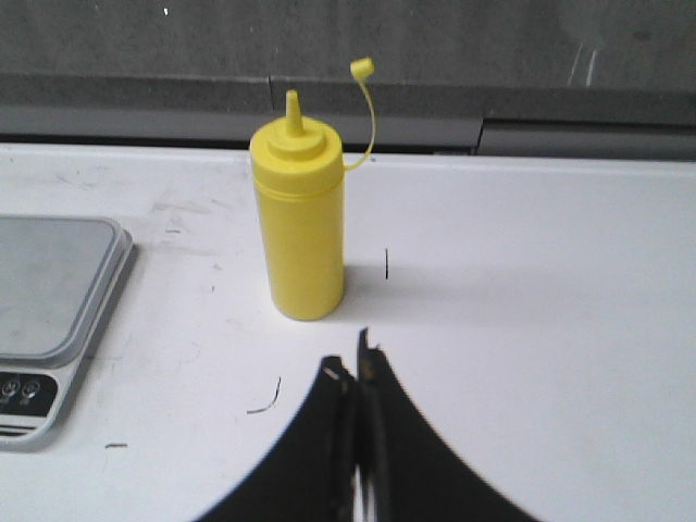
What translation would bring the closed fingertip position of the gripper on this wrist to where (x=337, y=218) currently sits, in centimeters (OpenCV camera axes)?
(-0.8, -5.3, 25.6)

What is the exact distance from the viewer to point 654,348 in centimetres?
43.3

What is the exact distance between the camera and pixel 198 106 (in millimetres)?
560

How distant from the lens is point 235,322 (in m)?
0.446

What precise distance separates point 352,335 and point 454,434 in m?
0.108

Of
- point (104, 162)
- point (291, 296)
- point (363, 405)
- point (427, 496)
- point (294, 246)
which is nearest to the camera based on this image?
point (427, 496)

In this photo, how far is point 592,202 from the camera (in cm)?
55.1

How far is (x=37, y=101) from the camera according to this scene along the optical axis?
0.568 metres

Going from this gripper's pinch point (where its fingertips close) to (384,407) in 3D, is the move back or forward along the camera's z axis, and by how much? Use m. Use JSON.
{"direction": "back", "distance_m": 0.029}

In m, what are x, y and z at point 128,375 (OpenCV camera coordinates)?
(-0.165, 0.097, 0.413)

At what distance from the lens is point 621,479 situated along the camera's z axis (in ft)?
1.185

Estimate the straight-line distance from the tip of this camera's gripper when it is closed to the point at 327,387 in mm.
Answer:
23

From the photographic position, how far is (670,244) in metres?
0.512

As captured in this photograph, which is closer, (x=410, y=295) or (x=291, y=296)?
(x=291, y=296)

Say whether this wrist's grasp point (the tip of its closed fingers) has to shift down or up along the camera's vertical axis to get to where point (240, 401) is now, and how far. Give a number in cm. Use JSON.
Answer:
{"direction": "down", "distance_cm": 8.2}

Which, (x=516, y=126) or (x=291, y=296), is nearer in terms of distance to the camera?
(x=291, y=296)

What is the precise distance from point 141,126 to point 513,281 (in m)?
0.427

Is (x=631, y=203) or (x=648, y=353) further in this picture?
(x=631, y=203)

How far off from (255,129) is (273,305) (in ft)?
0.760

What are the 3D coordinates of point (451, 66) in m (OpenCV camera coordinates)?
(0.111, -0.187, 0.556)

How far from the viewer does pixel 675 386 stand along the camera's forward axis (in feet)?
1.342

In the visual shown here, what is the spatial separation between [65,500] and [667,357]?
1.475 ft

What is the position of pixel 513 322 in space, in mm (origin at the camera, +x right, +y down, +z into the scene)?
(142, 62, 450)

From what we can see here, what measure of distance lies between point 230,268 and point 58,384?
0.163m

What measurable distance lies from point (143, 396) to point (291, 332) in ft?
0.396

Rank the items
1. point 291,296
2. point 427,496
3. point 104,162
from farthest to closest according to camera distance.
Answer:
1. point 104,162
2. point 291,296
3. point 427,496

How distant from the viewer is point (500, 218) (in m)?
0.535
